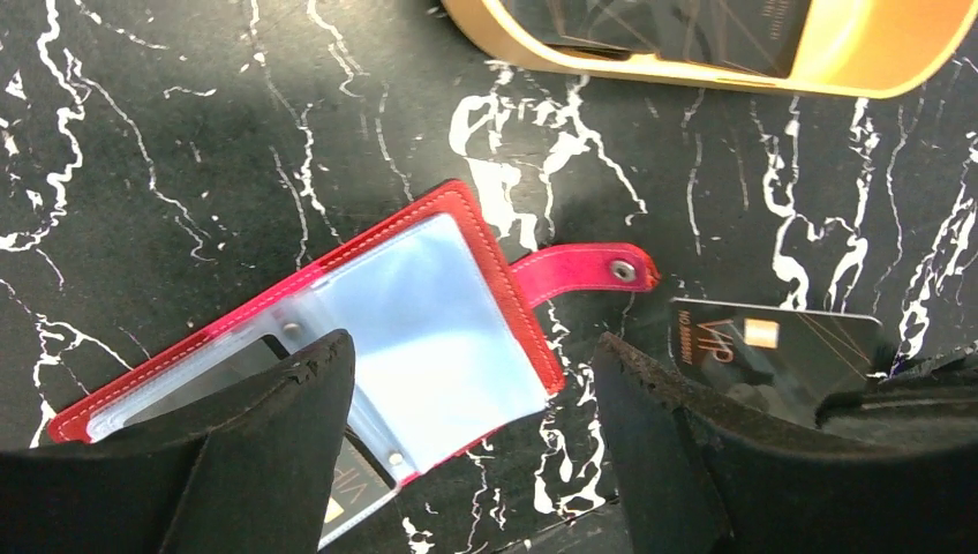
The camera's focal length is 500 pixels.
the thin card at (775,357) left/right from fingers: right: 92 mm
